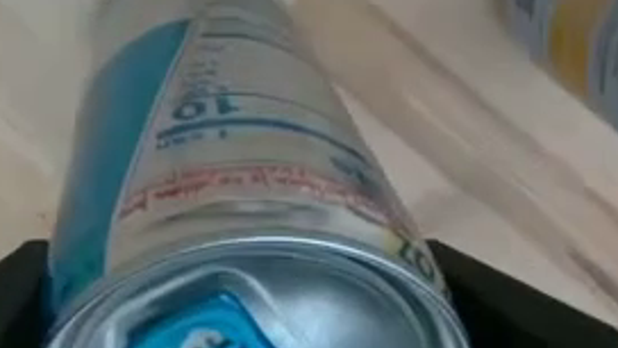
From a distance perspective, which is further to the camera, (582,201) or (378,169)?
(582,201)

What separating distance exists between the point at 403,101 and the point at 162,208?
0.492 feet

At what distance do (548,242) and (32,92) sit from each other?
0.170 metres

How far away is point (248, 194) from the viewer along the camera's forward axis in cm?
8.2

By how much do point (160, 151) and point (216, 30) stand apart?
0.129 ft

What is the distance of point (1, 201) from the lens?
0.704 ft

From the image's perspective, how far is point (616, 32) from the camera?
162 millimetres

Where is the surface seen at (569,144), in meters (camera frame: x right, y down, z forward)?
(0.077, -0.009, 0.240)

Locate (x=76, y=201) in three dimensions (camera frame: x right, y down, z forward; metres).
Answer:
(-0.031, 0.004, 0.094)

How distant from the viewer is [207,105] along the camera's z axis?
0.323ft

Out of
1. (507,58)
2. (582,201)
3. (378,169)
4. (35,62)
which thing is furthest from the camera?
(582,201)

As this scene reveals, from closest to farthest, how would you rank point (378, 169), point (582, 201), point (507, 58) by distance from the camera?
point (378, 169)
point (507, 58)
point (582, 201)

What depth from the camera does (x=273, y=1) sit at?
171 mm

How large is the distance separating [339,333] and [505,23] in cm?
15.1

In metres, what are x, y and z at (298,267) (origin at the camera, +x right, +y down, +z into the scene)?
(-0.001, 0.010, 0.082)

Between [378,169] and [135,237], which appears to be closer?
[135,237]

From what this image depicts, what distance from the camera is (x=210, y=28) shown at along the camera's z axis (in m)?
0.125

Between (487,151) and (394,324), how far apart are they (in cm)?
15.6

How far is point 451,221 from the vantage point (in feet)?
0.808

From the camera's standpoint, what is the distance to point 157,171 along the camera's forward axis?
0.286ft

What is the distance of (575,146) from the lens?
0.241 metres

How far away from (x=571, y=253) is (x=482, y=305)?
18.3 cm

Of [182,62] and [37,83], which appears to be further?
[37,83]
